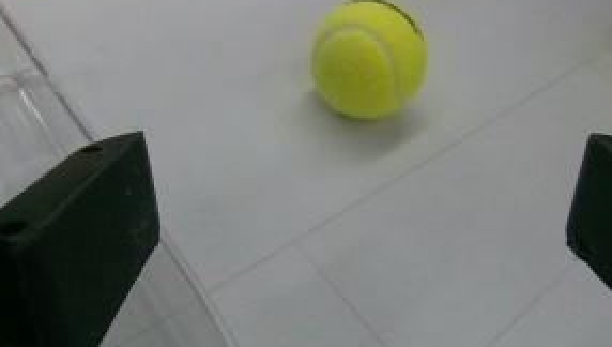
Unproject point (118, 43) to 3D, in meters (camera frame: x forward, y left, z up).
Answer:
(0.308, 0.119, 0.082)

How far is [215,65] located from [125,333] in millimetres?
176

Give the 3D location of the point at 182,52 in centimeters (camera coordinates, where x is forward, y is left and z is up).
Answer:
(30.6, 7.8, 7.7)

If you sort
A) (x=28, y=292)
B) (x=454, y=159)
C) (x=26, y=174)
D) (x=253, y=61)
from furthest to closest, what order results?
(x=253, y=61), (x=454, y=159), (x=26, y=174), (x=28, y=292)

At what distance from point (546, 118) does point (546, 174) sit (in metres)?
0.052

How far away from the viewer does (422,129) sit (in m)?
0.277

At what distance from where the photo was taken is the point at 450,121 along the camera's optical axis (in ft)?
0.930

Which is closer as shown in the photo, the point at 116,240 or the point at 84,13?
the point at 116,240

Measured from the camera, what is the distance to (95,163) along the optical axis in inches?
3.22

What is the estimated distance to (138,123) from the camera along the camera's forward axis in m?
0.262

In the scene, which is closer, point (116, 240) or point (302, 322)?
point (116, 240)

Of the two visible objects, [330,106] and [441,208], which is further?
[330,106]

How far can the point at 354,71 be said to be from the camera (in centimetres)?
23.9

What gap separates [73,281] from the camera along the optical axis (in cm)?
7.0

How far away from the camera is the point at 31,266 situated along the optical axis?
0.205ft

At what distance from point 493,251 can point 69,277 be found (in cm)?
20.1

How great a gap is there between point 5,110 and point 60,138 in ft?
0.124

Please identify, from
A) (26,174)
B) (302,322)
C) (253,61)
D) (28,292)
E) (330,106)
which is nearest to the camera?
(28,292)

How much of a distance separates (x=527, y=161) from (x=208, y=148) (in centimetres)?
18.3

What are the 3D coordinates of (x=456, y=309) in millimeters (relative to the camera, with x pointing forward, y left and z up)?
(201, -67, -61)

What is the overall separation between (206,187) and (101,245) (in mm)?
159

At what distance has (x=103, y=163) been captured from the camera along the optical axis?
81 mm

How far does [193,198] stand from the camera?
0.230 m
